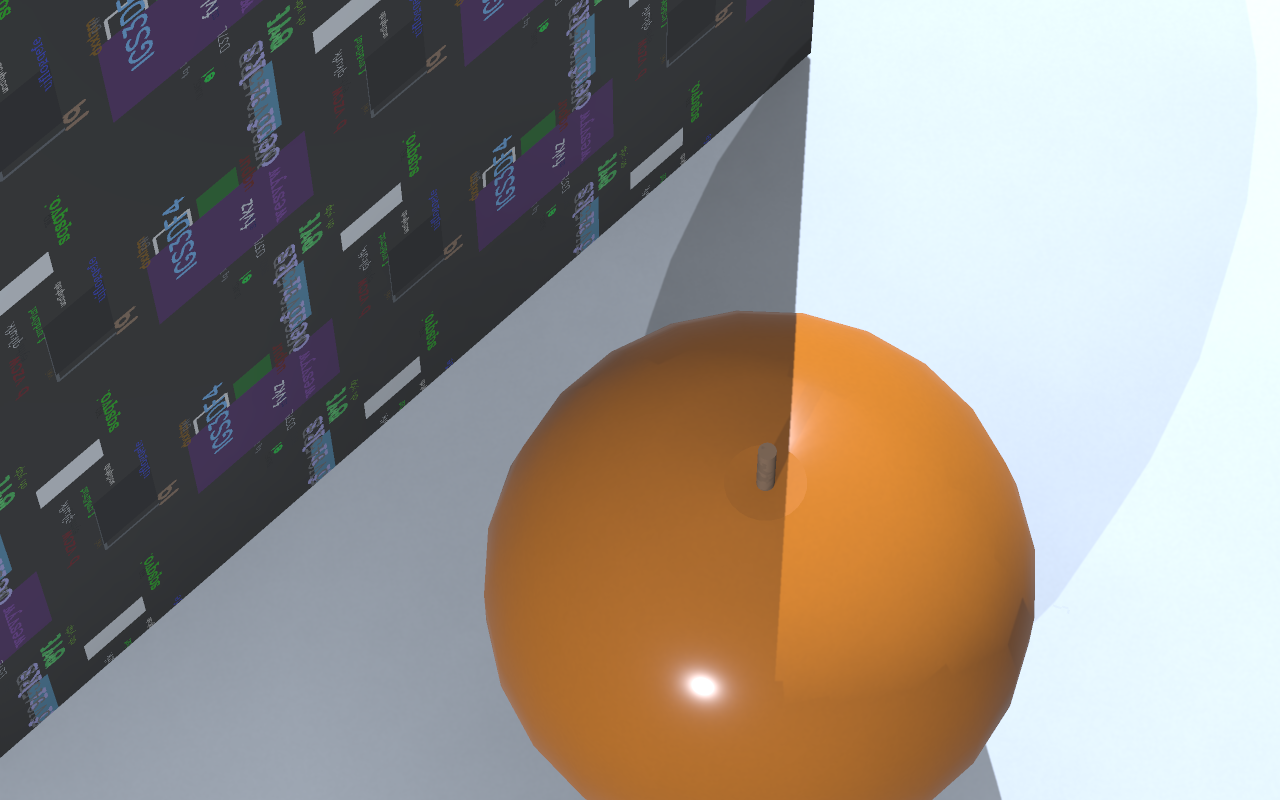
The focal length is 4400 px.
Let me know the depth of the spot at (728,466). Answer in a sentence. -> The camera sees the spot at (728,466) at a depth of 59.1 cm.
distance the spot at (242,160) and the spot at (728,466)
Answer in a sentence. -> The distance from the spot at (242,160) to the spot at (728,466) is 7.8 cm.
Depth of the spot at (704,781) from the viewer? Answer in a sentence. -> In camera coordinates, the spot at (704,781) has a depth of 59.5 cm.
Are the camera and the spot at (242,160) more than 100 cm apart? Write 1 for yes and 0 for no. -> 0
Tell me the distance from the camera to the spot at (817,560). Answer in a sentence. -> Along the camera's viewing axis, the spot at (817,560) is 58.7 cm out.
